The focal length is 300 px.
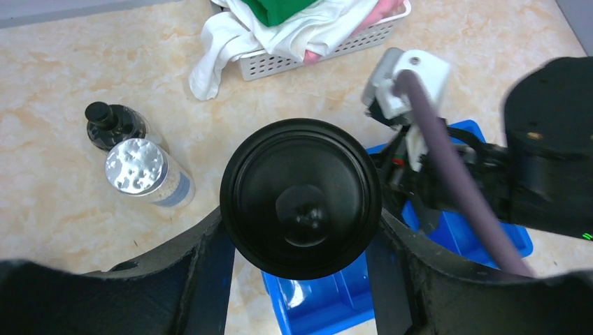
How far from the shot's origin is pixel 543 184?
158mm

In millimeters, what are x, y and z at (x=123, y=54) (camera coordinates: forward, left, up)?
(484, 288, 184)

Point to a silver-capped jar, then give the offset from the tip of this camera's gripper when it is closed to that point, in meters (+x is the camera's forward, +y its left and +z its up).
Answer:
[143, 171], offset (0.147, 0.156, 0.016)

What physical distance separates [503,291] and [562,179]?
142mm

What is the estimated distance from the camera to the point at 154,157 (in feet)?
0.989

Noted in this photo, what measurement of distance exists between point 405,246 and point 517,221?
0.530ft

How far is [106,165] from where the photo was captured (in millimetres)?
294

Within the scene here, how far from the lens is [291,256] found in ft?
0.371

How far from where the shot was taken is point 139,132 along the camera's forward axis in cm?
35.5

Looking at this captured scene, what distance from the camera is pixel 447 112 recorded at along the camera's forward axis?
0.533m

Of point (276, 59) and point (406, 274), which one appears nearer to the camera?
point (406, 274)

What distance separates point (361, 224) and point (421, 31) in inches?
22.62

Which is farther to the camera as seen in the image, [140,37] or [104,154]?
[140,37]

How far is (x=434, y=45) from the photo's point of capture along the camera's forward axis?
1.858 feet

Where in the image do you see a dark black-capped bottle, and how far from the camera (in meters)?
(112, 125), 0.332 meters

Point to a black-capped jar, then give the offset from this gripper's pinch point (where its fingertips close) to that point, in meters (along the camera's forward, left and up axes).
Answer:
[301,199], offset (-0.048, 0.000, 0.009)

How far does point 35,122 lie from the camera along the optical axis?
0.441 meters

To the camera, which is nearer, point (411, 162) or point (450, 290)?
point (450, 290)

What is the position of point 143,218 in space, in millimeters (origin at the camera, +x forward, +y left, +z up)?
(427, 225, -73)

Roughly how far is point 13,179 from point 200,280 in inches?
19.77
